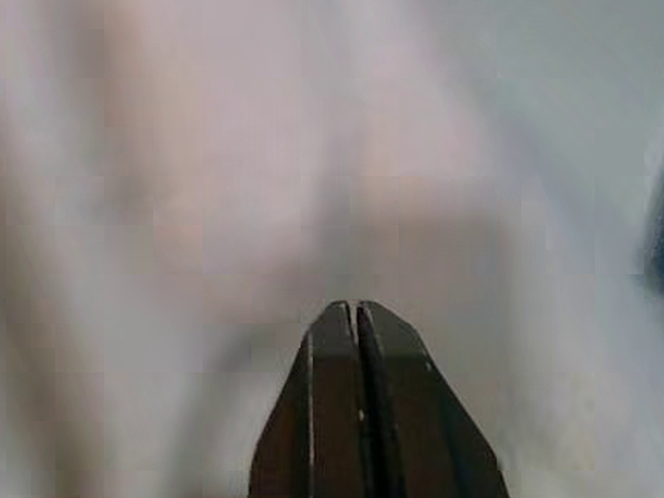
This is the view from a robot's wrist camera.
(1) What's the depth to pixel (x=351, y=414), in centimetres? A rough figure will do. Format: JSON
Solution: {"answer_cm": 8}
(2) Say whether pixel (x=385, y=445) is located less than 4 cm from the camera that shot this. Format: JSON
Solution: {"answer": false}
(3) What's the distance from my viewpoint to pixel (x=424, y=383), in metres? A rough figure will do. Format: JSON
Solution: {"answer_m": 0.08}
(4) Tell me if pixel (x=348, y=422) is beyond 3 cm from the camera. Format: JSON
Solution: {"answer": true}
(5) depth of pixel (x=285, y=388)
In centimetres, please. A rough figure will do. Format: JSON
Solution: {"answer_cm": 9}
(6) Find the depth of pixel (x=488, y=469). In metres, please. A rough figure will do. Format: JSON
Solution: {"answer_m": 0.07}
